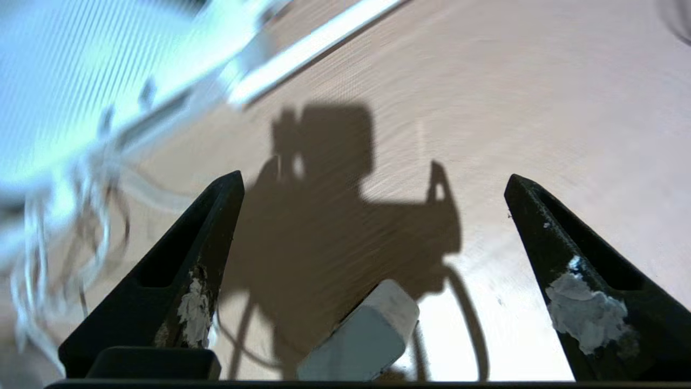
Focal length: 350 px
Question: If I'm looking through this camera, how far away is the point at (528, 283) in centimetres? Reply in plain English.
Answer: Looking through the camera, the point at (528, 283) is about 20.0cm away.

Question: The point at (595, 84) to the point at (528, 283), how far in centimetres? Reply in plain English.
Answer: Taking depth into account, the point at (595, 84) and the point at (528, 283) are 13.4cm apart.

Question: depth from camera for the point at (300, 333)
[centimetres] Reply in plain English.
Answer: The depth of the point at (300, 333) is 20.9cm.

Question: Camera-to-point at (664, 206) range in centimetres? Reply in plain English.
Answer: In this image, the depth of the point at (664, 206) is roughly 20.0cm.

Question: Camera-to-point at (100, 215) range in centimetres? Reply in plain English.
Answer: The point at (100, 215) has a depth from the camera of 23.7cm.

Question: I want to know how far the point at (595, 84) is from the camera. [centimetres] Reply in plain English.
Answer: The camera sees the point at (595, 84) at a depth of 21.9cm.

Question: What's the distance from my viewpoint to the point at (218, 347) in centimetres? Reply in plain English.
Answer: The range from the camera to the point at (218, 347) is 21.4cm.

Question: From this vantage point, how far off is the point at (289, 240) in centimetres? Reply in plain English.
Answer: The photo places the point at (289, 240) at a depth of 22.0cm.

